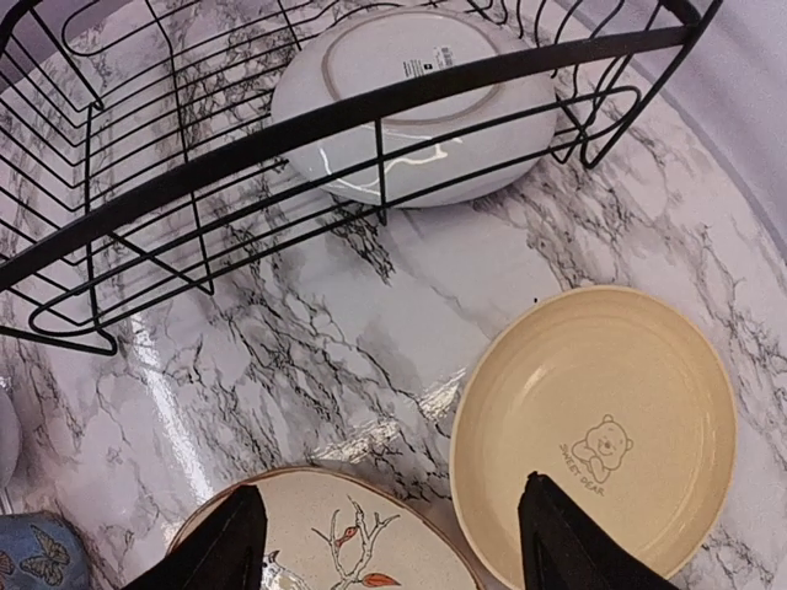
### Relative to my gripper, is the pale yellow plate at pixel (603, 393) on the left or the right?
(A) right
(B) left
A

### I'm trying to aim at the rack at pixel (149, 184) — tell me the sideways and up/down shift.
(A) left 8.0 cm, down 6.4 cm
(B) right 8.0 cm, up 6.4 cm
(C) left 8.0 cm, up 6.4 cm
(D) right 8.0 cm, down 6.4 cm
C

### Tell me how far into the scene the pale yellow plate at pixel (603, 393) sits, measured from the camera.
(A) 47.6 cm
(B) 24.0 cm
B

